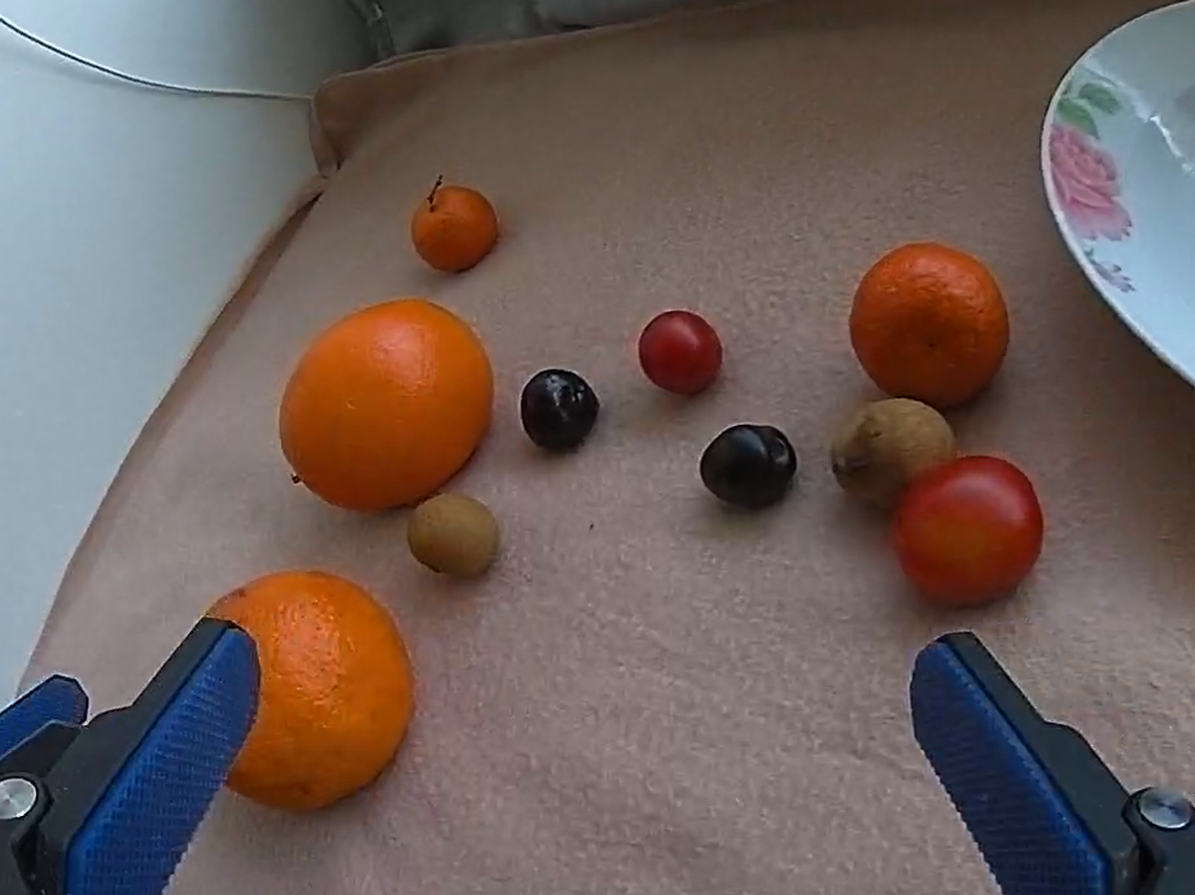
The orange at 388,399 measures 7.4cm across.
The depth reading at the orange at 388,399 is 24.0cm.
